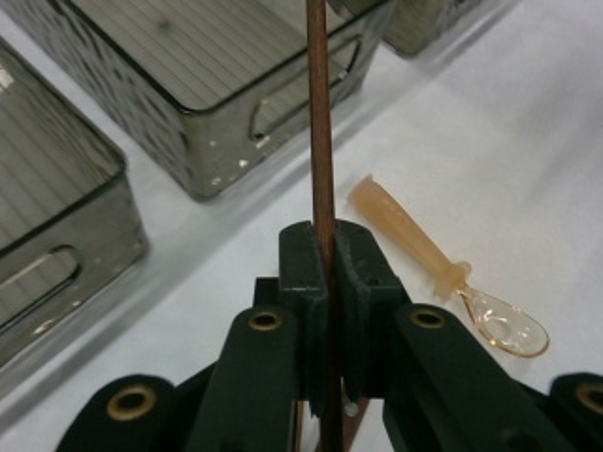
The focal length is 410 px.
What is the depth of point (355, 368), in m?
0.08
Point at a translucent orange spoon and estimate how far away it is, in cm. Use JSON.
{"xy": [511, 330], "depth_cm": 22.4}
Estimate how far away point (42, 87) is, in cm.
16.6
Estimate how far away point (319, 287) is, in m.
0.08
